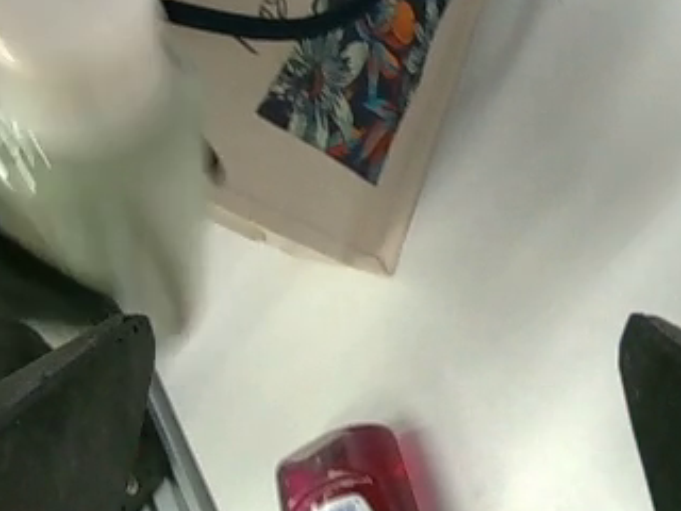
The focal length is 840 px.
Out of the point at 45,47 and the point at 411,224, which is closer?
the point at 45,47

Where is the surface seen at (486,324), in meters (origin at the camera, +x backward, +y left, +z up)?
(-0.494, -0.087, -0.041)

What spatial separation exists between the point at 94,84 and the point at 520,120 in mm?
356

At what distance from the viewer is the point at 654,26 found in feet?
1.529

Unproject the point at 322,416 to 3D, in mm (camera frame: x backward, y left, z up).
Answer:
(-569, 11, -108)

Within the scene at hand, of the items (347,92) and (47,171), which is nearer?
(47,171)

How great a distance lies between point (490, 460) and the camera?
46.8 centimetres

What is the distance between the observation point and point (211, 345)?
67.6 centimetres

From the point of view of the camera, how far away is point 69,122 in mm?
216

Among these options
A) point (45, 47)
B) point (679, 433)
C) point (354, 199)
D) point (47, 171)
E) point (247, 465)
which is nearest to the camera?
point (679, 433)

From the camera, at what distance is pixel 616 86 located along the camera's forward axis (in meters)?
0.475

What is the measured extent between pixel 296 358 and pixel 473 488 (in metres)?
0.179

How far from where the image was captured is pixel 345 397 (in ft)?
1.835

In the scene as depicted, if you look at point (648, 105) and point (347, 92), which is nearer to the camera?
point (648, 105)

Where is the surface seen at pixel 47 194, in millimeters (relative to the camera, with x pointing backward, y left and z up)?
(-236, 81, 17)

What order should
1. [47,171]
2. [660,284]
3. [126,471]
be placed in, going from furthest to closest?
[660,284]
[47,171]
[126,471]

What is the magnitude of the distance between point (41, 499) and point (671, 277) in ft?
1.235

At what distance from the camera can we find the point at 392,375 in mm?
535

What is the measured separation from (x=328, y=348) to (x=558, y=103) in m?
0.226

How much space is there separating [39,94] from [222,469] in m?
0.459

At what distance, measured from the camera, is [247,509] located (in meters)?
0.595

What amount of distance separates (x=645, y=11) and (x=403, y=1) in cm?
14.8

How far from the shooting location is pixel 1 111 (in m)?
0.220
